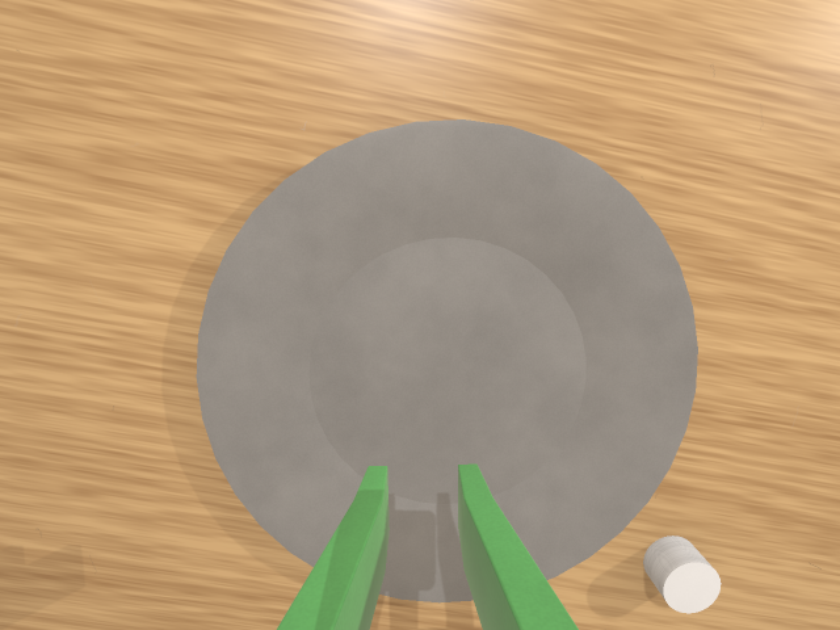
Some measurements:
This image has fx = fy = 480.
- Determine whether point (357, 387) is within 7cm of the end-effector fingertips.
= No.
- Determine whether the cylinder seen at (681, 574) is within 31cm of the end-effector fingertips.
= Yes.
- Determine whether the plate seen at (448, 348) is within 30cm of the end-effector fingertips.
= Yes.
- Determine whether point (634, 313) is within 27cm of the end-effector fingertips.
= Yes.
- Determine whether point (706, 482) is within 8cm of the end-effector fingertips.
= No.
